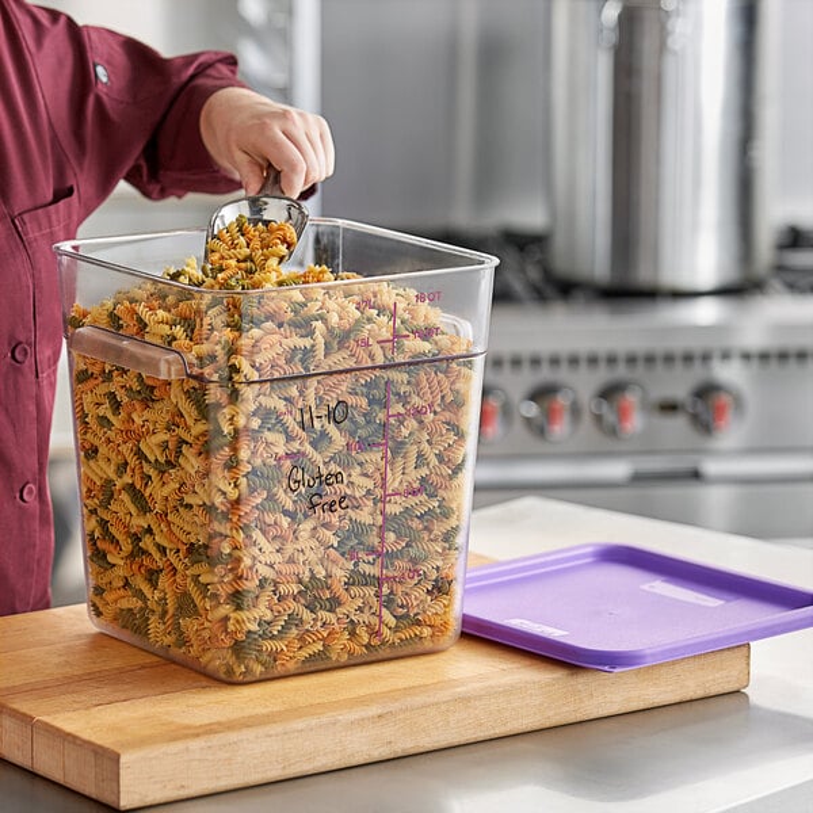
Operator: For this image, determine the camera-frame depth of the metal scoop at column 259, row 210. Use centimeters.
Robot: 213.5
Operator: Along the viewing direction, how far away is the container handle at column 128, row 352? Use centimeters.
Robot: 195.6
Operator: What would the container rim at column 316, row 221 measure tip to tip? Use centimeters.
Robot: 36.8
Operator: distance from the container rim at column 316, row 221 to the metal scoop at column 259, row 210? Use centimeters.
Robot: 6.5
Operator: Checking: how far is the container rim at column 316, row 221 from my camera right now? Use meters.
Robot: 2.178
